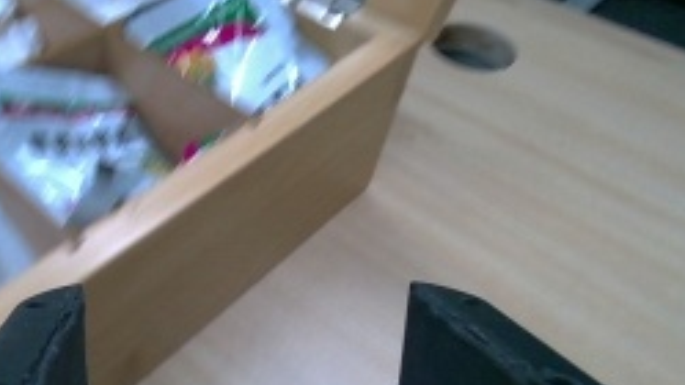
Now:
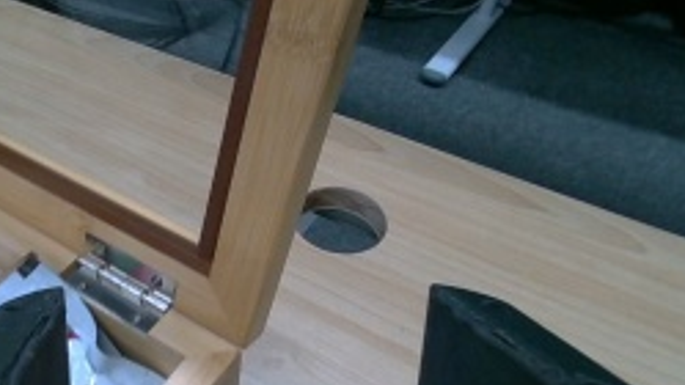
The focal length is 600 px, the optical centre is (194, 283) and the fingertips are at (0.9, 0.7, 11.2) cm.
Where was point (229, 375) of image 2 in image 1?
[406, 62]
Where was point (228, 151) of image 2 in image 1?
out of view
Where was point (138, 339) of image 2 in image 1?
[325, 33]
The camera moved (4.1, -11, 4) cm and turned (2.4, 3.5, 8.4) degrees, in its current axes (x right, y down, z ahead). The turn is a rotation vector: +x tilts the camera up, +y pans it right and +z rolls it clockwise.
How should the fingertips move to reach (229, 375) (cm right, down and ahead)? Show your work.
Match in image 1: (406, 62)
Lens distortion: small
Without the rotation = (406, 62) rotated by (-2.4, -3.5, -8.4) degrees = (332, 69)
Shift in y = 69 - 375 = -306 px
Pixels from centre = 69 - 283 = -214 px
Depth = (focal length * move down - pixels from centre * move ahead) / shift = (600 * (-11) - (-214) * 4) / (-306) = (-6600 - (-856)) / (-306) = -5744 / (-306) = 18.8 cm
Right of the camera = (x - centre x) * depth / focal length = (229 - 194) * 18.8 / 600 = 1.1 cm
Down from the camera = (y - centre y) * depth / focal length = (375 - 283) * 18.8 / 600 = 2.9 cm
From the fingertips = (right, down, depth) - fingertips = (1.1, 2.9, 18.8) - (0.9, 0.7, 11.2) = (0.2, 2.2, 7.6) cm
Would the fingertips close on that exact spot? no
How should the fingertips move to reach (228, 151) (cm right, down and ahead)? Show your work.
Match in image 1: out of view, so can't triangulate
Estimated depth ~ 15.8 cm
Right of the camera = (x - centre x) * depth / focal length = (228 - 194) * 15.8 / 600 = 0.9 cm
Down from the camera = (y - centre y) * depth / focal length = (151 - 283) * 15.8 / 600 = -3.5 cm
From the fingertips = (right, down, depth) - fingertips = (0.9, -3.5, 15.8) - (0.9, 0.7, 11.2) = (0.0, -4.2, 4.6) cm
Would the fingertips close on that exact spot? no
